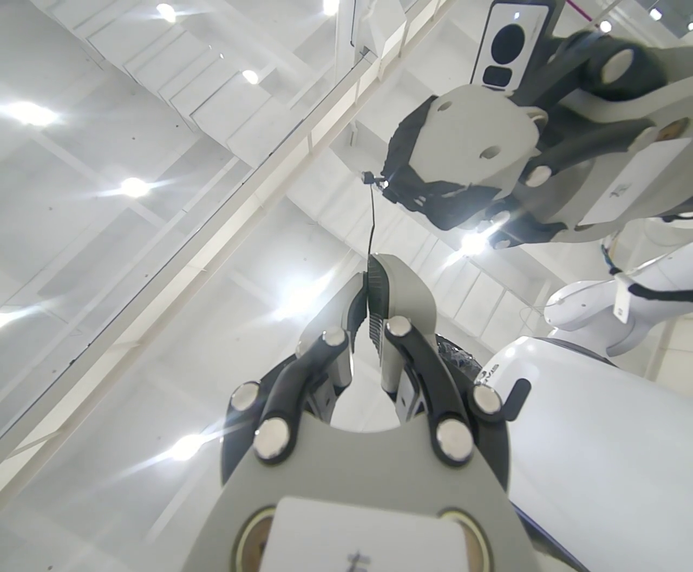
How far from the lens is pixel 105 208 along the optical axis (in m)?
2.833

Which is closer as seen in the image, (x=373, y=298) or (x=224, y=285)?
(x=373, y=298)

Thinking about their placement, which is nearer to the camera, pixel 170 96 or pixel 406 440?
pixel 406 440

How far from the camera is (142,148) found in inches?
120.96

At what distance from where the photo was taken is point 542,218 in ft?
0.530

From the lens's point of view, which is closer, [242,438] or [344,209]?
[242,438]

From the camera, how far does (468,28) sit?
363.7cm

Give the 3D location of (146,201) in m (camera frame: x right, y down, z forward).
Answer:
(-2.730, -0.818, 2.993)

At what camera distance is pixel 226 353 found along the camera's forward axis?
117.17 inches

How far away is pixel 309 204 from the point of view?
3150 millimetres

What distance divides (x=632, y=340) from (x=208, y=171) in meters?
4.062

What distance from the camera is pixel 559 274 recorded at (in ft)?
11.554

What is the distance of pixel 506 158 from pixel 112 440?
14.383 feet

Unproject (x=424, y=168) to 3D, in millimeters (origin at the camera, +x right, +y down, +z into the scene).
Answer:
(30, -52, 126)

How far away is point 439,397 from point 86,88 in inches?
199.42

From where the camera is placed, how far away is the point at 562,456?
0.970ft

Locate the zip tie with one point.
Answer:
(373, 216)

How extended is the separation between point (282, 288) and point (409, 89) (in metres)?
3.463
